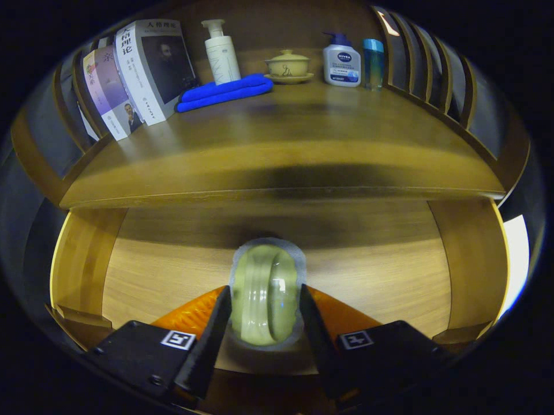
Which is farther out, the folded blue cloth at (224,91) or the open wooden drawer at (386,277)?

folded blue cloth

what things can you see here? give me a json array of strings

["books", "white pump bottle", "folded blue cloth", "lidded cup", "white and blue nivea bottle", "teal bottle", "wooden drawer", "pale green rounded object", "gripper fingers"]

The surface at (391,223) vs the wooden countertop at (299,144): how much deeper into the scene is the first (inches)? Digits only.

2.9

Which is nearest the camera out of the surface at (371,113) and the surface at (336,328)?

surface at (336,328)

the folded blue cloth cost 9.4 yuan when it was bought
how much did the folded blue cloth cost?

the folded blue cloth cost 9.4 yuan.

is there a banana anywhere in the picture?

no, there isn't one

Find the distance between the folded blue cloth at (224,91) and the wooden countertop at (299,144). (in inches) Digits only.

6.7

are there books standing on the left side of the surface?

yes, there are

